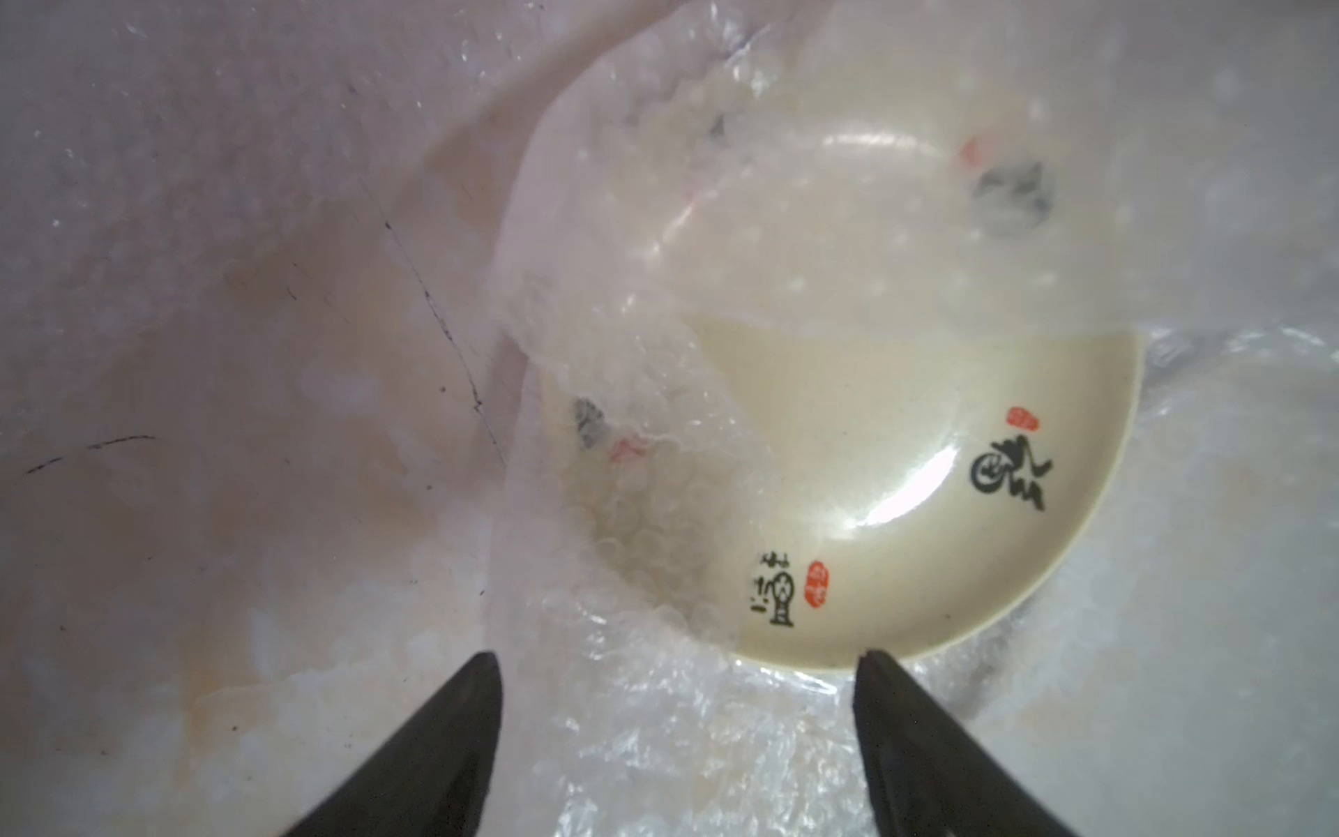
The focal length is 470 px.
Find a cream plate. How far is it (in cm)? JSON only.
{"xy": [946, 451], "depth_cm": 13.8}
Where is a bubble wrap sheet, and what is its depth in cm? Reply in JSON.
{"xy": [1151, 690], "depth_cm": 14.8}
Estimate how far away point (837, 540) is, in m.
0.145
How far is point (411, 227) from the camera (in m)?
0.135
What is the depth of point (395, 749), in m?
0.069
